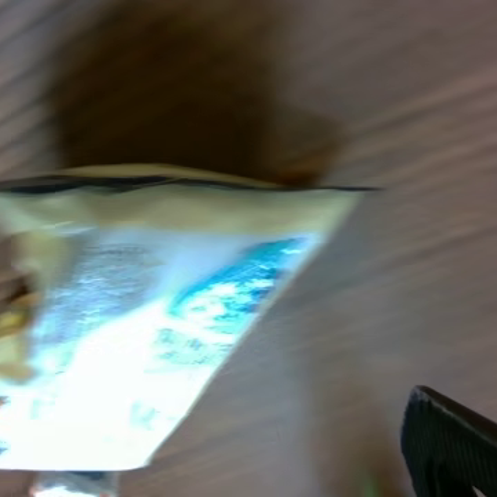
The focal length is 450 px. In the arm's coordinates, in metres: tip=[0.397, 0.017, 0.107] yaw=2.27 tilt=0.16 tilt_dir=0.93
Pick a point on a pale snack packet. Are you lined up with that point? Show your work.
Pale snack packet: pixel (164, 249)
Spot straight below the gripper: (177, 244)
Gap right in the image ≈ -0.004 m
Gap up in the image ≈ -0.002 m
Image right, in the arm's axes = (cos(yaw), sin(yaw)) = (cos(2.27), sin(2.27)) = (-0.644, 0.765)
Image up, in the arm's axes = (-sin(yaw), cos(yaw)) = (-0.765, -0.644)
Move = gap right × image right + gap up × image up = -0.004 × (-0.644, 0.765) + (-0.002) × (-0.765, -0.644) = (0.004, -0.002) m
Target = tip + move = (0.397, 0.017) + (0.004, -0.002) = (0.401, 0.015) m
Distance to move = √(0.004² + (-0.002)²) = 0.004 m
Lined up (within 0.02 m)? 0.004 < 0.02, so yes
